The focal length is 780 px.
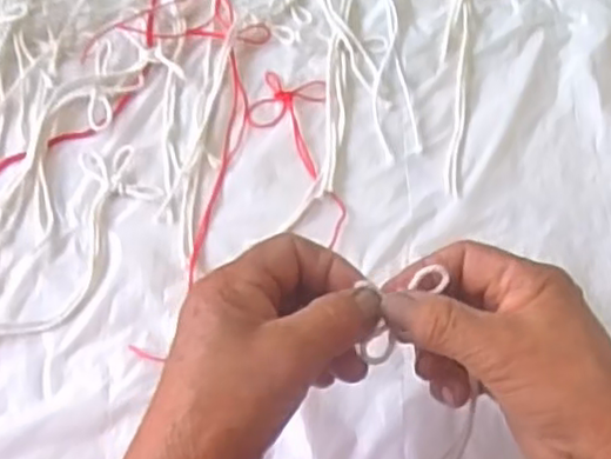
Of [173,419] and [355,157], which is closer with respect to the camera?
[173,419]

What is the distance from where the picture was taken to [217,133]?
0.503 metres

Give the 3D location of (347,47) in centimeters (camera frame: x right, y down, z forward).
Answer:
(2.9, -11.7, 51.8)

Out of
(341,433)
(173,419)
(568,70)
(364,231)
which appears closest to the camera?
(173,419)

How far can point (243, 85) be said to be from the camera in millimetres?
515

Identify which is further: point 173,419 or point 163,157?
point 163,157

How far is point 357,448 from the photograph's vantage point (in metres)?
0.400

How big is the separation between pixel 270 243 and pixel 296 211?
0.143 m

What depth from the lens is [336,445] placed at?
401 mm

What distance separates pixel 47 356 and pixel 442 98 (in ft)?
0.924

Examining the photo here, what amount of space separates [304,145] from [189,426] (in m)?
0.249

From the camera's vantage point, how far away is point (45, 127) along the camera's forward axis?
514 millimetres

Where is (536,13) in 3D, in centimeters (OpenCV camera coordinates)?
(15.8, -14.7, 53.0)

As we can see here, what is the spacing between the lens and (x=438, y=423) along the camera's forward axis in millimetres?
401

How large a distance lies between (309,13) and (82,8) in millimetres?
147

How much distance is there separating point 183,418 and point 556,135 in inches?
12.46

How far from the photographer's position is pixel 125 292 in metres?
0.455

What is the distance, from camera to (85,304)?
0.457m

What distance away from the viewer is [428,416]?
1.323 ft

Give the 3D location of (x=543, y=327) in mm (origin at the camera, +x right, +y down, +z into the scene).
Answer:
(93, 38, 293)

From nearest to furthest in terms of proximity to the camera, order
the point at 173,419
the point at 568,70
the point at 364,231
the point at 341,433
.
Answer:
1. the point at 173,419
2. the point at 341,433
3. the point at 364,231
4. the point at 568,70

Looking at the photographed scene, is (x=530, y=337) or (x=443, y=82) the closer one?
(x=530, y=337)

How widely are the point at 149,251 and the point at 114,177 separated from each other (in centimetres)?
5.5
